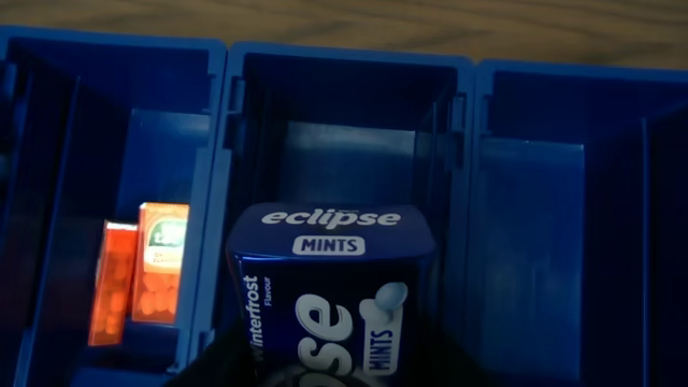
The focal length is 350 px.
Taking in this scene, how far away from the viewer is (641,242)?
16.7cm

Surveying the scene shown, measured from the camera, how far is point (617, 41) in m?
0.225

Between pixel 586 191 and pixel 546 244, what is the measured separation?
4.0 cm

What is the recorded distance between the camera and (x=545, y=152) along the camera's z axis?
8.50 inches

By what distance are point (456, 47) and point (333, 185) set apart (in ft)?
0.395

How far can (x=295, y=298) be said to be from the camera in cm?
6.1

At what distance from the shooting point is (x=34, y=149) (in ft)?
0.498

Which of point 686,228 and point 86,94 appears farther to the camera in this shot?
point 86,94

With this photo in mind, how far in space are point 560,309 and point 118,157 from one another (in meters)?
0.277

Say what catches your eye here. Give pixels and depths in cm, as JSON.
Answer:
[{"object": "dark blue mint box", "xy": [327, 290], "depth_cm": 6.0}]

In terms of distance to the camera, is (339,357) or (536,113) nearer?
(339,357)

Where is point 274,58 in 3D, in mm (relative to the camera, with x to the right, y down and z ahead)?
(-28, -58, 148)

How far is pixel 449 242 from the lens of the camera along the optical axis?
0.441 ft

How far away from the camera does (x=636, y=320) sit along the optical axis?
0.537 feet

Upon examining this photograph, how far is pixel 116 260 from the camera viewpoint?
0.189 m

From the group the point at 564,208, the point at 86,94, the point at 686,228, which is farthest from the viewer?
the point at 564,208

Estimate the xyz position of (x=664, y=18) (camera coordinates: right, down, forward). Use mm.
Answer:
(207, -114, 226)

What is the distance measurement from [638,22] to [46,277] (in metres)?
0.366
